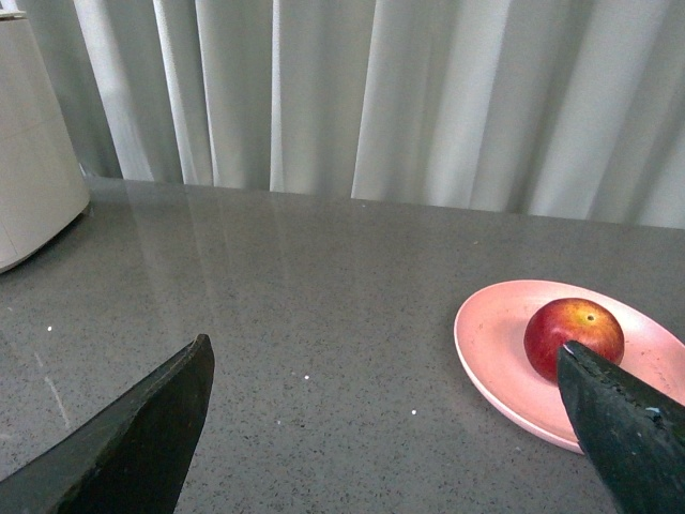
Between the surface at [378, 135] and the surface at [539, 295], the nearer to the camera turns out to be the surface at [539, 295].
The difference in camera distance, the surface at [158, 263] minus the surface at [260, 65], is -0.101m.
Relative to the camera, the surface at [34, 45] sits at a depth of 0.563m.
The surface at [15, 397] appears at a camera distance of 0.381m.
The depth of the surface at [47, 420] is 0.361m.
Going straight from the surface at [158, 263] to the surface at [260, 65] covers 0.352m.
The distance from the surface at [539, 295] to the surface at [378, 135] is 0.349m.
